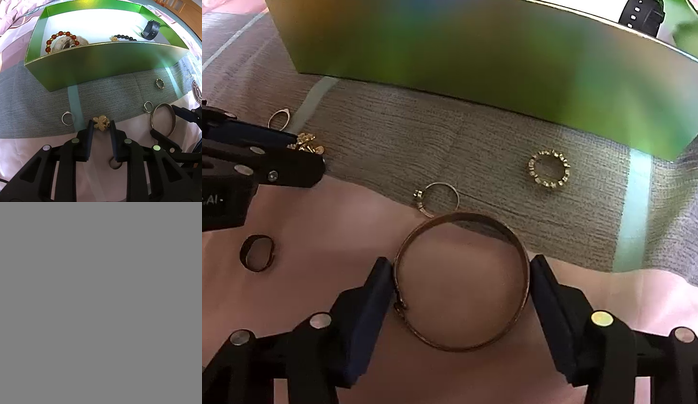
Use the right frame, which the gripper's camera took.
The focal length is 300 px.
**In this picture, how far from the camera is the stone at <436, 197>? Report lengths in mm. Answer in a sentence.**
From the viewpoint of this photo, the stone at <436, 197> is 142 millimeters away.

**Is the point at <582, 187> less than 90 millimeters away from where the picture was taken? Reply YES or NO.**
NO.

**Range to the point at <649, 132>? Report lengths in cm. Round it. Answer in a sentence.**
The point at <649, 132> has a depth from the camera of 13 centimeters.

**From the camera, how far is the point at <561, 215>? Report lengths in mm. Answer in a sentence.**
The estimated depth of the point at <561, 215> from the camera is 135 millimeters.

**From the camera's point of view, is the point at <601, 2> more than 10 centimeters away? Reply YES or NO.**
YES.

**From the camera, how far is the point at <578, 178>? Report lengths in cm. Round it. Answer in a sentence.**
The z-distance from the camera to the point at <578, 178> is 14 centimeters.

